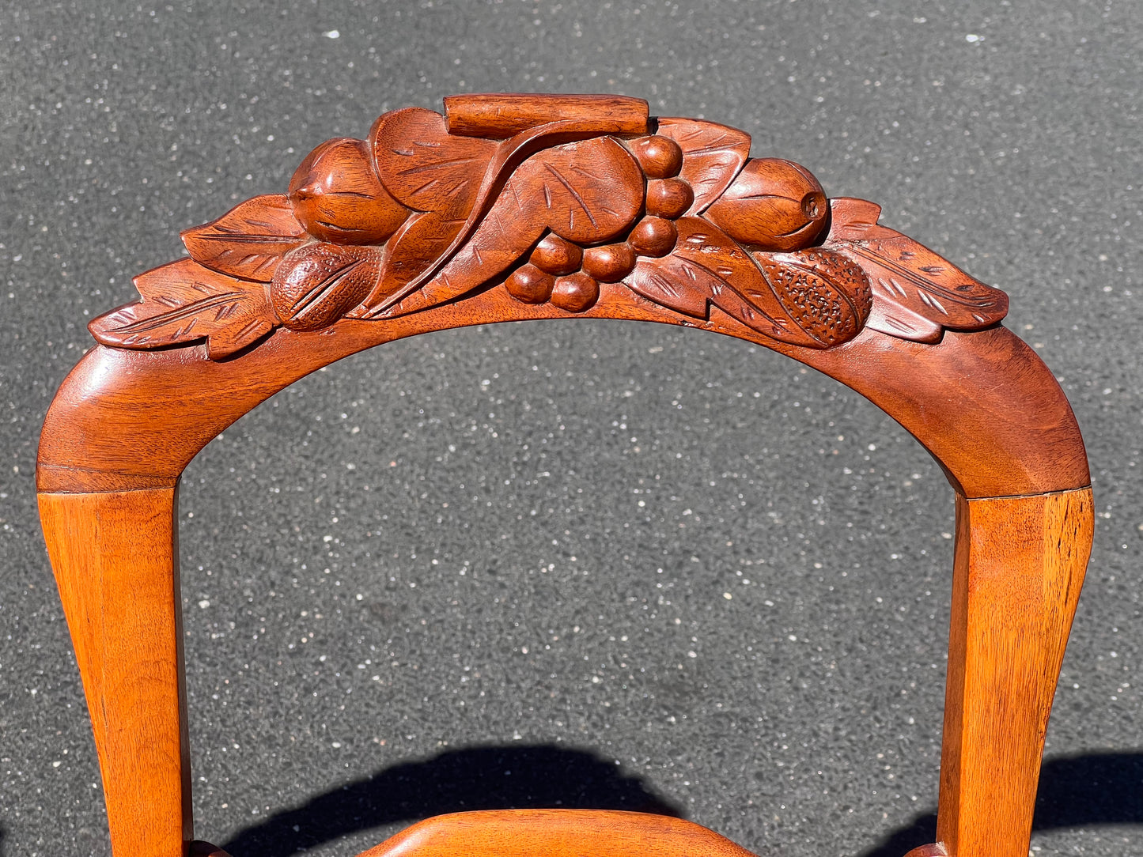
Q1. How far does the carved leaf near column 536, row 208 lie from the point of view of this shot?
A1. 718 mm

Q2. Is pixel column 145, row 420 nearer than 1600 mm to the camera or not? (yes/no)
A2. Yes

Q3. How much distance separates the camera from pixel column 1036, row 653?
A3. 784 mm

